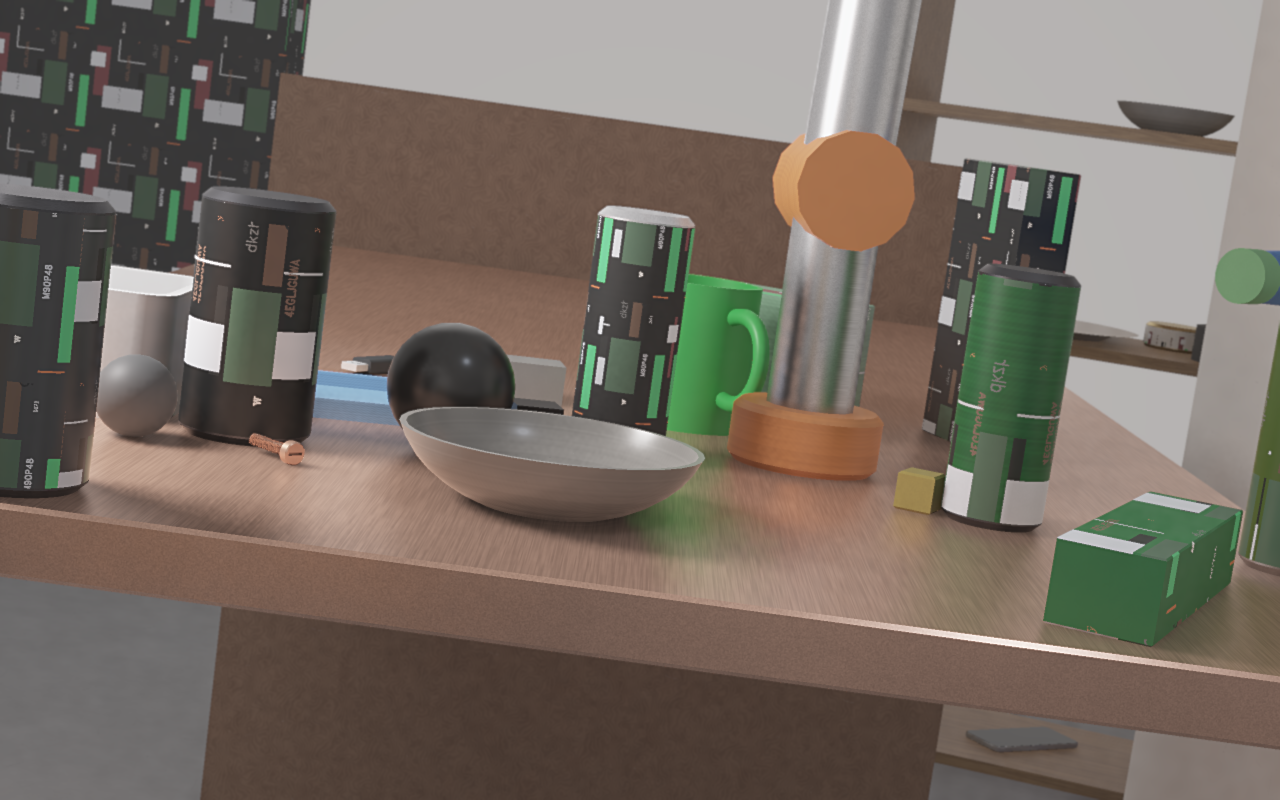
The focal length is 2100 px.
Estimate the distance from the camera to the surface at (317, 600). Say it as you would aloud.
eighty-four centimetres
Work out how far the block seen at (919, 491) is from the can seen at (633, 317). Say it as you would aloud.
eighteen centimetres
Give me the depth of the block seen at (919, 491). Say it as you would aloud.
one hundred ten centimetres
How far from the surface at (869, 283) is the surface at (317, 600)? Say it as you would aloud.
forty-five centimetres
